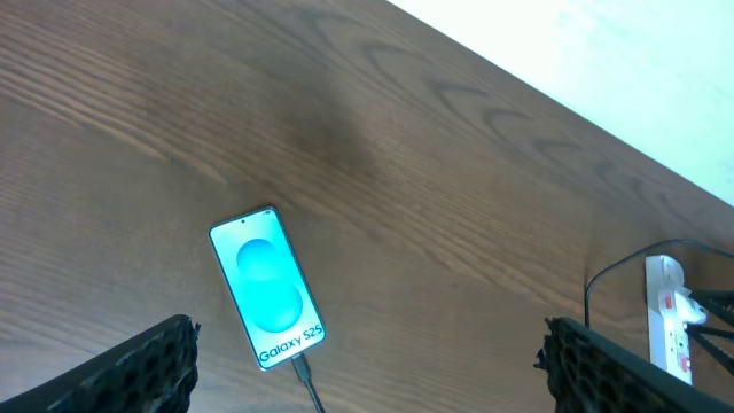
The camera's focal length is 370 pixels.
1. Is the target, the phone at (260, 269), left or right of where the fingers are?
Easy: left.
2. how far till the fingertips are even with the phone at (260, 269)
Estimated 22.9cm.
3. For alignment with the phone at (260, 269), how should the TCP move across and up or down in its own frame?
Go 10.6cm left and 14.2cm down.
